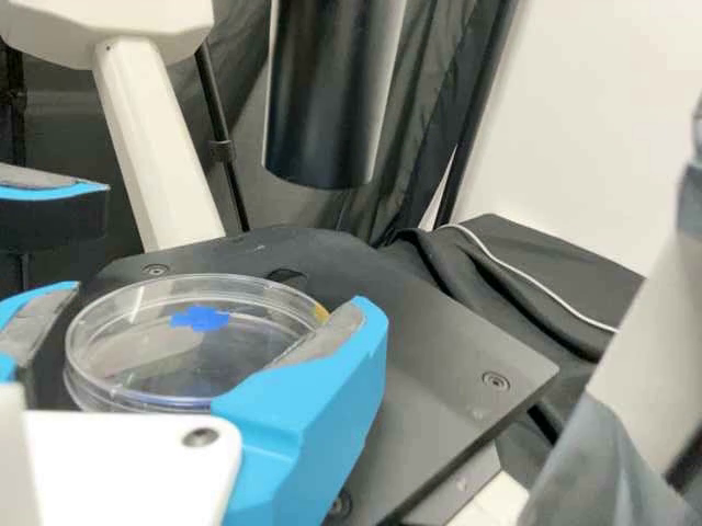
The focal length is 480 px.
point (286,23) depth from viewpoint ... 6.3 in
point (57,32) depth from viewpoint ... 11.2 in
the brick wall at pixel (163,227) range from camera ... not in frame
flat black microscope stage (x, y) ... (438,379)
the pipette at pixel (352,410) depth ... no pipette visible
